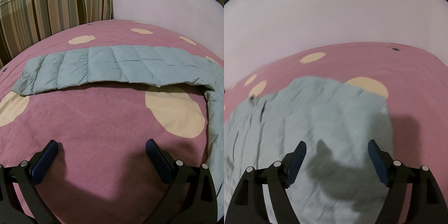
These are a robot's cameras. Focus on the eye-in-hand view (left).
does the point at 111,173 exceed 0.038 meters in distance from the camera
Yes.

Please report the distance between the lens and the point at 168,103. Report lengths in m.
It's 0.141 meters away.

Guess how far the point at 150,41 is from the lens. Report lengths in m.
Around 0.301 meters.

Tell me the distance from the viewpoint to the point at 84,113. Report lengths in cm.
Roughly 12.9 centimeters from the viewpoint.

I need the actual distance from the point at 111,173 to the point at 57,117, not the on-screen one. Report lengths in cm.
~9.4 centimeters

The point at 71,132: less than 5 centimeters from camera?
No.

